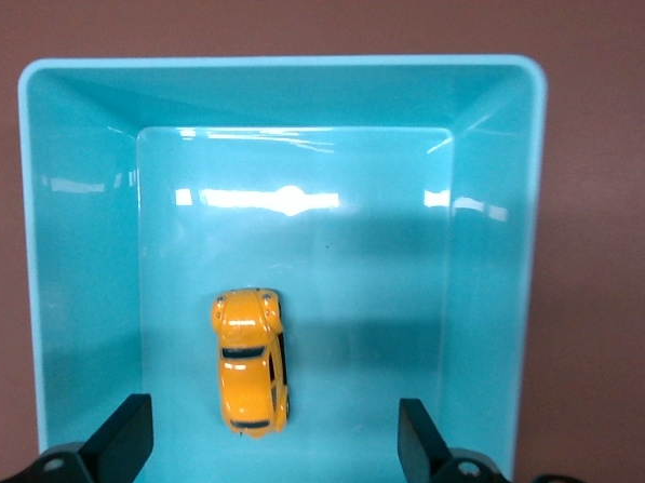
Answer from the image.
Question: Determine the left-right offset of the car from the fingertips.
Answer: left 2.6cm

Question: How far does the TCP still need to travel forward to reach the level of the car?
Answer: ~10.8cm

